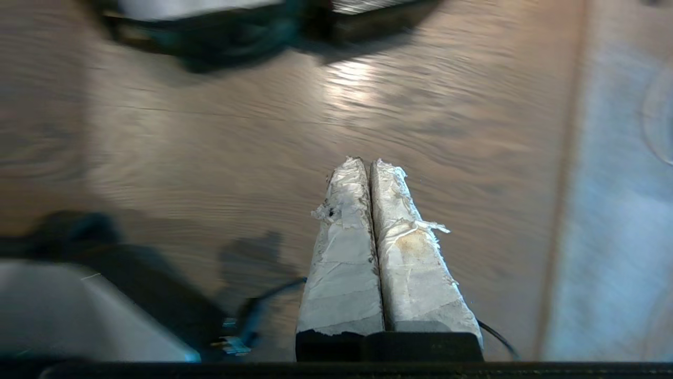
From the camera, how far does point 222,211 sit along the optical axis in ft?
1.857

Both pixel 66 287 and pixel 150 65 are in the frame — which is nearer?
pixel 66 287

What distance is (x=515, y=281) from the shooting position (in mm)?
638

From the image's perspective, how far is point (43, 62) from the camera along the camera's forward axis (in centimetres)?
50.6

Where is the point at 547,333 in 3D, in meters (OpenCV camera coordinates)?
(0.415, 0.289, 0.665)

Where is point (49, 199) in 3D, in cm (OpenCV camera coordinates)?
(-46.3, 1.7, 53.1)

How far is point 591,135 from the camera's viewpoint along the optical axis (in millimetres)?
612

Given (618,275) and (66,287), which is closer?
(66,287)

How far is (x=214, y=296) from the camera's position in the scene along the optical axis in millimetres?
582

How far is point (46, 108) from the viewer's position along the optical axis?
1.687 ft

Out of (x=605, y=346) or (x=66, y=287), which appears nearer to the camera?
(x=66, y=287)

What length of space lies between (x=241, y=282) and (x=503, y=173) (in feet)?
1.662

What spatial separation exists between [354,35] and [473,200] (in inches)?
13.75

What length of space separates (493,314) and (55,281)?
2.208 ft

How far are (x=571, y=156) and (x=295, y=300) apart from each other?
56.9 centimetres

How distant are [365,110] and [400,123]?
0.064 m

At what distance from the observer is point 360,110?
57.0cm

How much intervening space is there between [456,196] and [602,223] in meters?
0.302

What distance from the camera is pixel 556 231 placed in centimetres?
63.2

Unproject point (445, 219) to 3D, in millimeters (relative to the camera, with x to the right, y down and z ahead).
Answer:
(192, 55, 610)

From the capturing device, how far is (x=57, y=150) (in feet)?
1.717
